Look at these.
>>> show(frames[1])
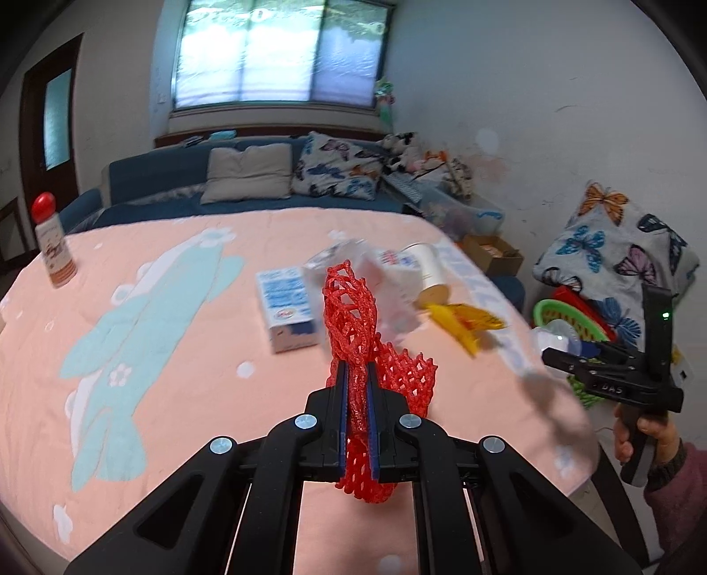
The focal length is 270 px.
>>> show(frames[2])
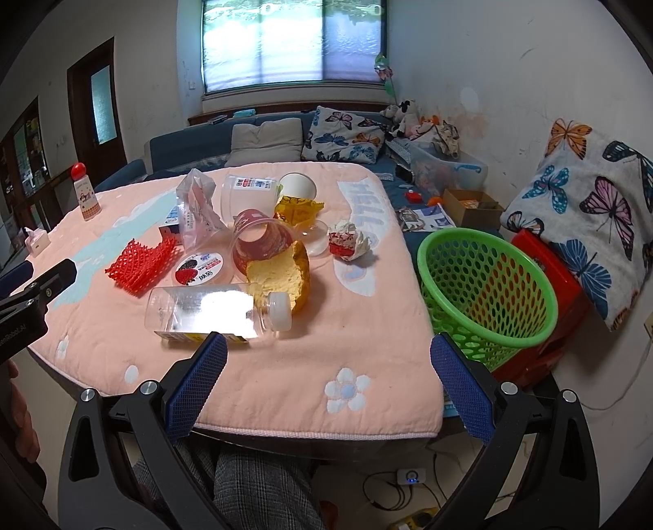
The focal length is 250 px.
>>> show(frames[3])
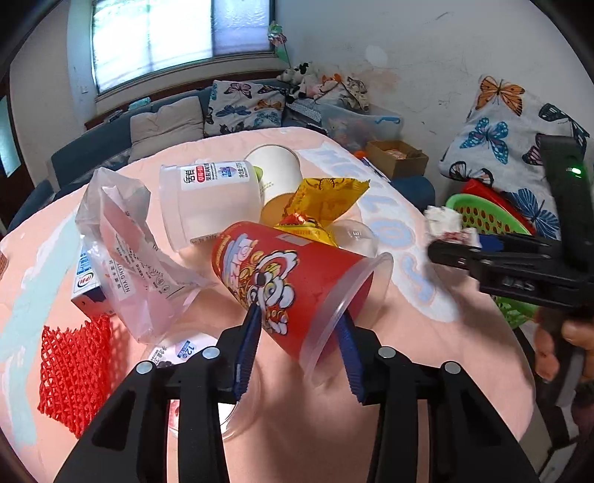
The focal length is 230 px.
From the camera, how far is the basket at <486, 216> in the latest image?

344 millimeters

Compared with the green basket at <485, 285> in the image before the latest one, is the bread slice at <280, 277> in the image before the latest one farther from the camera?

No

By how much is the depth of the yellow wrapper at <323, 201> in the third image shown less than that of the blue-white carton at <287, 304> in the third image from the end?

133 millimeters

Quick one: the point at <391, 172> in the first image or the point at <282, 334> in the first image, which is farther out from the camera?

The point at <391, 172> in the first image

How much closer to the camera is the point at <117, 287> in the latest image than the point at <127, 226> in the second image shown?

325 millimeters

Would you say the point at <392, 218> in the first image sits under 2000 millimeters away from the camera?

Yes

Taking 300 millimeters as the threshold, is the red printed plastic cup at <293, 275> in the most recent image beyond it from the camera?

No

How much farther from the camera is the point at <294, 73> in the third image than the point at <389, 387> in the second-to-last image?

1228 millimeters

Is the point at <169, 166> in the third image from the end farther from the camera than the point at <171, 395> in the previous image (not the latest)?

Yes

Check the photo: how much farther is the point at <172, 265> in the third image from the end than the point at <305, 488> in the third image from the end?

219 millimeters

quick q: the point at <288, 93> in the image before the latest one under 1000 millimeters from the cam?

No

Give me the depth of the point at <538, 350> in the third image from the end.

234 millimeters

